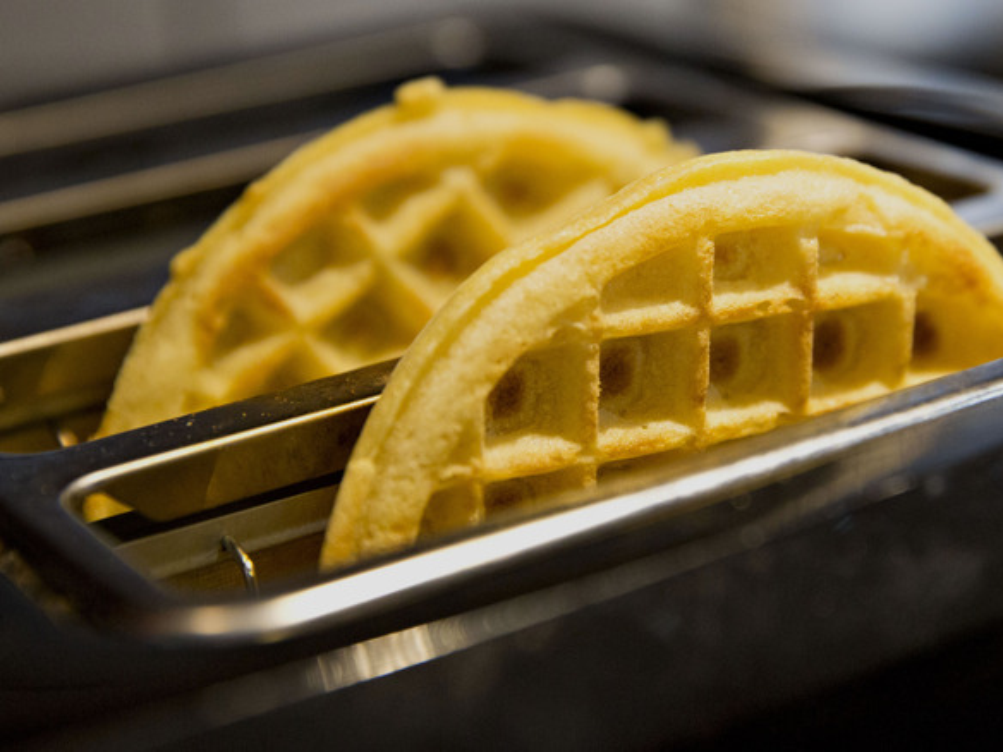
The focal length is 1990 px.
Q: Which object, the point at x=923, y=217 or the point at x=413, y=194, has more distance to the camera?
A: point at x=413, y=194
Q: Estimate how far from the lens the waffle at x=672, y=337 is. I need it in centimetres.
A: 27.8
Q: Estimate the distance from the camera to the point at x=402, y=474. I need it in centimetres.
A: 25.2
Q: Tell me the distance from the viewpoint to the point at x=758, y=273. I need it in centimetres.
A: 28.3
Q: Any idea how far the point at x=923, y=217 is from the waffle at x=672, y=337, in centimetres?
A: 4.0
